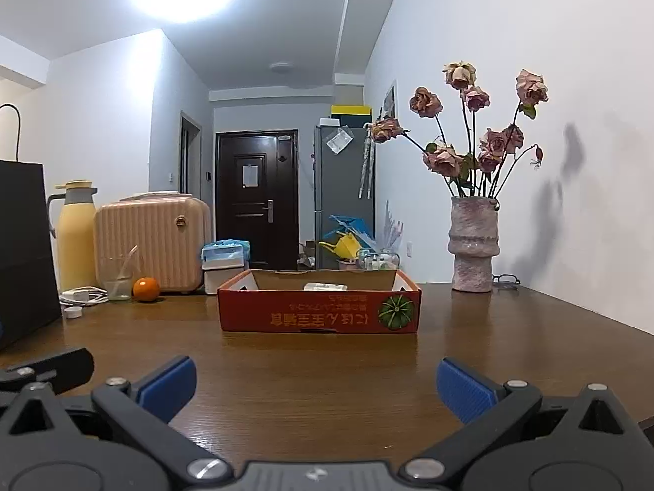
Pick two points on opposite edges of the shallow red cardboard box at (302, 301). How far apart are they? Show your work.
Real span ≈ 32.2 cm
Edges: (218, 301), (420, 302)
Span in pixels = √((420 − 218)² + (302 − 301)²) = 202 px
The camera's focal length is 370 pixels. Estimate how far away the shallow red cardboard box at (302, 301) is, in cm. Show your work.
Distance = focal length × real span / span in pixels = 370 × 32.2 / 202 = 59.0 cm
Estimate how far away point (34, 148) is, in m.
2.717
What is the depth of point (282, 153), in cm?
505.8
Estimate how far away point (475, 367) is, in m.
0.437
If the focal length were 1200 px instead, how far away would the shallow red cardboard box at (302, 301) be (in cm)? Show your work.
Distance = focal length × real span / span in pixels = 1200 × 32.2 / 202 = 191.3 cm
